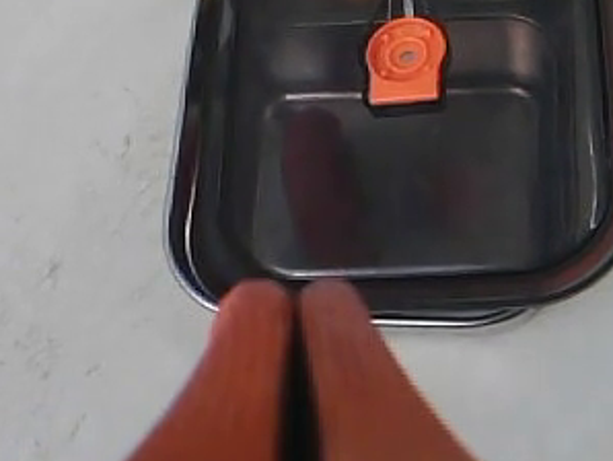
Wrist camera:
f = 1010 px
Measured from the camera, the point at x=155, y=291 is 17 in away.
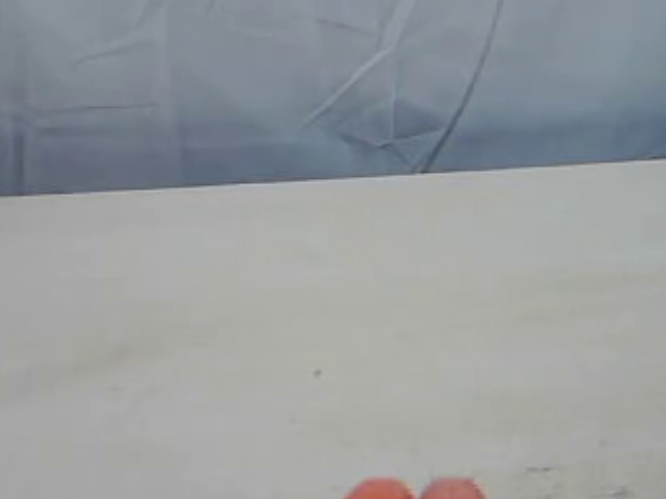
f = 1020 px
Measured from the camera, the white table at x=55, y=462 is 17 in away.
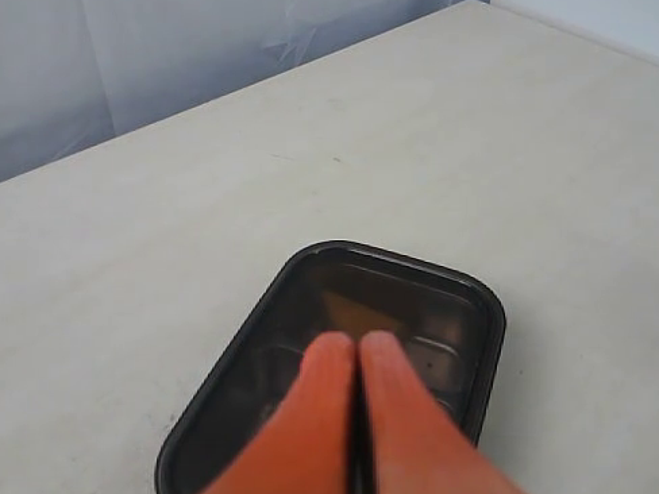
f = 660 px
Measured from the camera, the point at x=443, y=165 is 26 in away.
